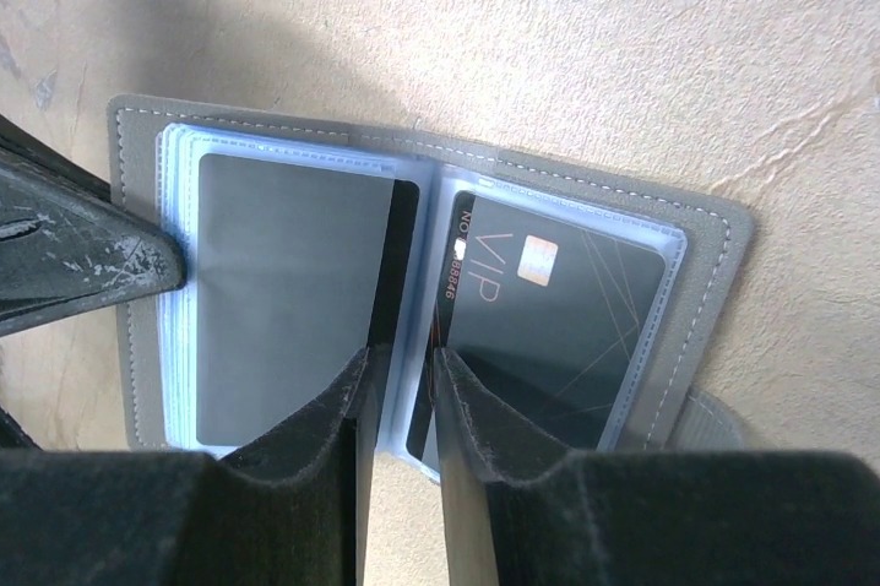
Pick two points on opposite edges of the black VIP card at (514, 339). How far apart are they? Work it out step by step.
True span ≈ 5.2 cm
Edges: (433, 323), (630, 362)
Span in the image = sqrt((630 - 433)^2 + (362 - 323)^2) = 201 px
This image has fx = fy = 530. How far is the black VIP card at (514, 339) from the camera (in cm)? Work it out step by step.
Depth = focal length * true span / span in the image = 530 * 5.2 / 201 = 13.7 cm
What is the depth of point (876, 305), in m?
0.100
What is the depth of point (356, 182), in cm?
13.0
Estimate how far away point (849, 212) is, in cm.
9.9
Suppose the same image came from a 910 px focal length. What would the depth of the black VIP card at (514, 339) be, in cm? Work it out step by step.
Depth = focal length * true span / span in the image = 910 * 5.2 / 201 = 23.5 cm
